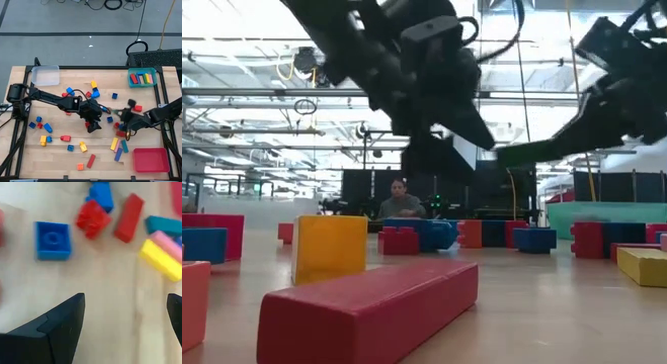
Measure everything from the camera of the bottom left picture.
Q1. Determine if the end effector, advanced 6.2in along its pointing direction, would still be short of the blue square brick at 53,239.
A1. No

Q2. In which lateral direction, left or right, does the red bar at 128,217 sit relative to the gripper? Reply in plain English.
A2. To grasp the red bar at 128,217, the jaws have to slide right.

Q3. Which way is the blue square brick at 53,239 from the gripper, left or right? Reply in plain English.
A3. The side of the gripper that the blue square brick at 53,239 is on is the left.

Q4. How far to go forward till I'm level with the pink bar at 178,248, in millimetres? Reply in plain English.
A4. Along where the gripper points, the separation between its tips and the pink bar at 178,248 is 136mm.

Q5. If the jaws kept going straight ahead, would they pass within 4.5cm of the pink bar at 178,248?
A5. No

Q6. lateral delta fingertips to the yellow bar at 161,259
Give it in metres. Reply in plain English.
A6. Measured sideways from the fingers, the position of the yellow bar at 161,259 is 0.059m right.

